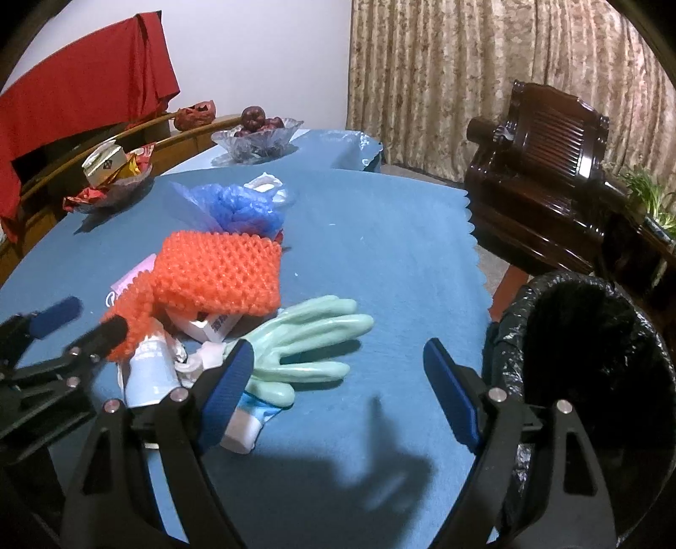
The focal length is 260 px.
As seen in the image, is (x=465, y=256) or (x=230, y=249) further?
(x=465, y=256)

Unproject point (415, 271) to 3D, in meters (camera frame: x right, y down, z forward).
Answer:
(0.085, -0.005, 0.280)

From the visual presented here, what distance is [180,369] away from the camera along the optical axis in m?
0.148

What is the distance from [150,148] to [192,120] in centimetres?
77.1

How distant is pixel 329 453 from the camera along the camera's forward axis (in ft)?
0.467

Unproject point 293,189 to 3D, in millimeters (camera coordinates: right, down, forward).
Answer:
(-82, -154, 440)

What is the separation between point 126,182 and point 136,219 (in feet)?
0.403

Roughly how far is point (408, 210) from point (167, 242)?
329 mm

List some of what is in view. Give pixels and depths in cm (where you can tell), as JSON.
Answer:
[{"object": "orange foam fruit net", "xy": [219, 270]}, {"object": "crumpled blue plastic bag", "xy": [240, 207], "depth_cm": 20.1}]

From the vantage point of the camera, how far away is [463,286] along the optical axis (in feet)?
0.865

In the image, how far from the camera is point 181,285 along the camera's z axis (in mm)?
160

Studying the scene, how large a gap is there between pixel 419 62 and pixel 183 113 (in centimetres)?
179.3

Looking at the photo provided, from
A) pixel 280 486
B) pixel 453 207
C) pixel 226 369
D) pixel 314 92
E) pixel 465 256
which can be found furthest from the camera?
pixel 314 92

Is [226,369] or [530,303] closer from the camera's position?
[226,369]

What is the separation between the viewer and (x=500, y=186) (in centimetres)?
96.4

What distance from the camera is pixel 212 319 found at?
0.190 m

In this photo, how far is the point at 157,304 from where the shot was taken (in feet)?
0.529

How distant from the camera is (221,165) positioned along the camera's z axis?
636 millimetres
